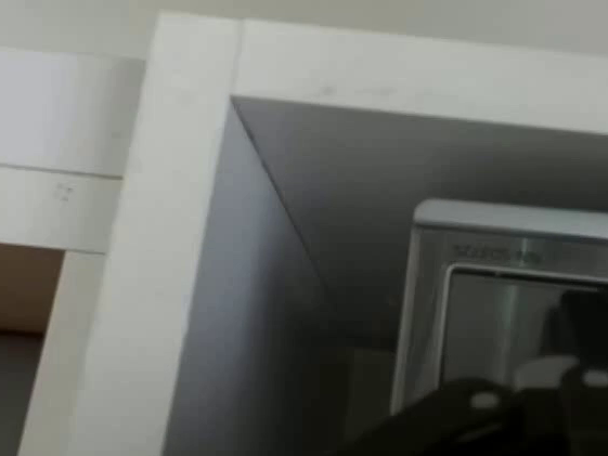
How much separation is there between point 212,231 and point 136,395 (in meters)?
0.04

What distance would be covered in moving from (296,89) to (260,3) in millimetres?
480

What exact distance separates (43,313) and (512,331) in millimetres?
199

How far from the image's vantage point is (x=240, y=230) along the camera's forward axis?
0.647ft

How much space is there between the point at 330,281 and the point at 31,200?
6.29 inches

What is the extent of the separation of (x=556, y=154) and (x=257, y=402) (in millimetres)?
115

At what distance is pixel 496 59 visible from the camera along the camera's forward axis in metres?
0.17

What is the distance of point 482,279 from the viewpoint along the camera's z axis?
0.17m

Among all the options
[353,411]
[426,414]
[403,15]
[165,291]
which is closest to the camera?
[426,414]

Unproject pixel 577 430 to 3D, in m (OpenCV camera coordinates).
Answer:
(0.037, 0.028, 0.103)

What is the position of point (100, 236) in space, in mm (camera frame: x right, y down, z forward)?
(-46, 2, 197)

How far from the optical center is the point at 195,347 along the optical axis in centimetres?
17.3

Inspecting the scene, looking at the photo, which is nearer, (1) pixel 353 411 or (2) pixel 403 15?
(1) pixel 353 411

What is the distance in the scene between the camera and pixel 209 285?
0.18 meters

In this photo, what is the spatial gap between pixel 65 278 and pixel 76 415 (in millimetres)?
42

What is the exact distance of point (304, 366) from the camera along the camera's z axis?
32.2 centimetres

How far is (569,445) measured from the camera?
98mm

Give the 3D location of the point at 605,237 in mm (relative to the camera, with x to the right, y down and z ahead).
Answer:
(67, 2, 169)

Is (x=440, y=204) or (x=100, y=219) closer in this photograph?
(x=440, y=204)

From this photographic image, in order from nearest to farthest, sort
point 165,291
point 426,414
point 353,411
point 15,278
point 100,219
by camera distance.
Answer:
point 426,414
point 165,291
point 100,219
point 15,278
point 353,411

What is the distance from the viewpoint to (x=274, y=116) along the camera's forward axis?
0.604ft

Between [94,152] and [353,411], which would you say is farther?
[353,411]

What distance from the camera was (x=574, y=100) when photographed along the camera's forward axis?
6.60 inches
